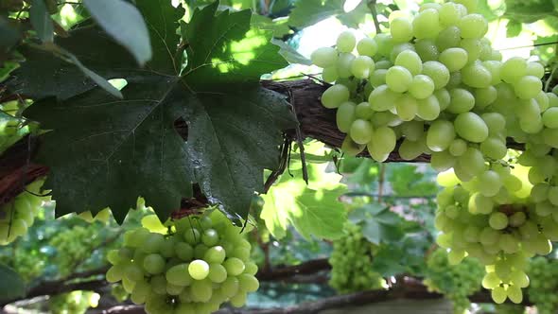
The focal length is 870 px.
> Does the large green grape leaf seen at x=306, y=202 measure less than 0.05 metres from side to side?
No.
